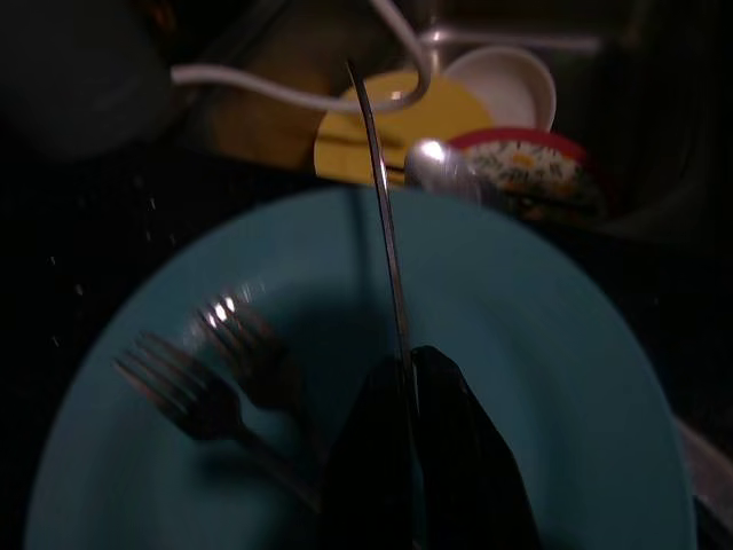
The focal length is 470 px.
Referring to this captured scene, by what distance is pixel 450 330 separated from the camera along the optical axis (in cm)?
18.1

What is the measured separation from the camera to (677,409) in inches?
6.25

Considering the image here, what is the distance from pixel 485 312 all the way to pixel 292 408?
8.4 cm

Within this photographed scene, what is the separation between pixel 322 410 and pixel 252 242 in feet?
0.26

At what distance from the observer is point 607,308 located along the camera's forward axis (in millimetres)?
155

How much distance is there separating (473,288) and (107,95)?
0.26 meters

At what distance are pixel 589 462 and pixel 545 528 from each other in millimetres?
24

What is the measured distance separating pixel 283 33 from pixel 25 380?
0.37 m

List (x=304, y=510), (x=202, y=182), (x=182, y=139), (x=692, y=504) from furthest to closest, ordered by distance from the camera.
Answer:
(x=182, y=139) > (x=202, y=182) > (x=304, y=510) > (x=692, y=504)

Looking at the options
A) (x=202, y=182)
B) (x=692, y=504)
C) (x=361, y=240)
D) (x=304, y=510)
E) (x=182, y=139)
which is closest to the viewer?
(x=692, y=504)

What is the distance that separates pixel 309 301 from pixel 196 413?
0.06 metres

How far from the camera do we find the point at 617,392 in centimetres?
14.4

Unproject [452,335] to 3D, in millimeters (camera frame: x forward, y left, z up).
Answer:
(180, -32, -23)

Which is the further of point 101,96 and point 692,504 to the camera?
point 101,96

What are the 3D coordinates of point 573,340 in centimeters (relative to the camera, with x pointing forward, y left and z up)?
(15.8, -6.9, -2.2)

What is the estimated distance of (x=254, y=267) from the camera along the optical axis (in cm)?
20.3

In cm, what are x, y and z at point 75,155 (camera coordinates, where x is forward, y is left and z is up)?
(29.9, 19.3, 7.9)

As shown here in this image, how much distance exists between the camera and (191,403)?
0.18 metres

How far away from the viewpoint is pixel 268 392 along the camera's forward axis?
0.18 m

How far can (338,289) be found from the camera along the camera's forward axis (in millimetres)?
201

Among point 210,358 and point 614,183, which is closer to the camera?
point 210,358

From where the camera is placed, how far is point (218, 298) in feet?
0.66

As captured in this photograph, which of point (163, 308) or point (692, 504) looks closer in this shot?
point (692, 504)
